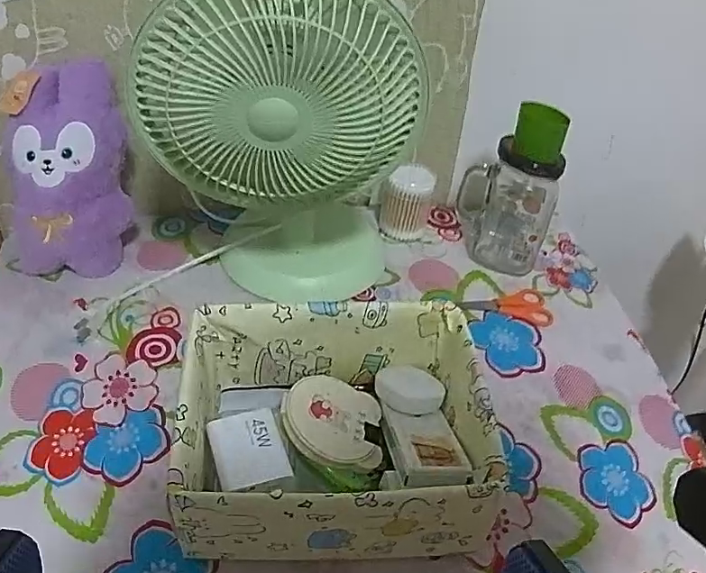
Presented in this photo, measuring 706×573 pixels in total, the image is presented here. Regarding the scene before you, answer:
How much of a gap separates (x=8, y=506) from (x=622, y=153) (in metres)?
0.832

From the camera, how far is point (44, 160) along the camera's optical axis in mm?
469

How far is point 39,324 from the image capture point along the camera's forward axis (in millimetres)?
481

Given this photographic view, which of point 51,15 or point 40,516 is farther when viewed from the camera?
point 51,15

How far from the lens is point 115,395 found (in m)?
0.431

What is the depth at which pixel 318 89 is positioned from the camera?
352mm

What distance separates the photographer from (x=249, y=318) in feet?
1.273

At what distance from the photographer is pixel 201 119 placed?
1.202 ft

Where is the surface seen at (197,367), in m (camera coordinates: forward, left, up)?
(0.350, 0.101, -0.052)

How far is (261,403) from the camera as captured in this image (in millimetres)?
426

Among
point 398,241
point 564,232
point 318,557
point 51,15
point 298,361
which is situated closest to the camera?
point 318,557

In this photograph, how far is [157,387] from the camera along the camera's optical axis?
17.39 inches

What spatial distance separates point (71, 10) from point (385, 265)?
425mm

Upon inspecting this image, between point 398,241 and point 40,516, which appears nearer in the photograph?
point 40,516

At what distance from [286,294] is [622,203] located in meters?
0.552

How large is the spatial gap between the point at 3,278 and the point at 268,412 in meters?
0.383

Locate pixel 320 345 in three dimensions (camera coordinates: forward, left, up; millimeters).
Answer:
(408, 24, -44)

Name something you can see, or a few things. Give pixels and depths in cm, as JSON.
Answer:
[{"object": "white charger", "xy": [252, 446], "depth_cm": 33.6}, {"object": "fabric storage box", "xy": [334, 514], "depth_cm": 28.7}, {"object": "round tin", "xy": [329, 419], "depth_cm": 37.9}, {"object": "white jar", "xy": [411, 392], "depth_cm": 39.6}, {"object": "green fan", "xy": [275, 108], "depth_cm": 35.7}, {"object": "small carton", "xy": [433, 451], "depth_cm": 34.2}]
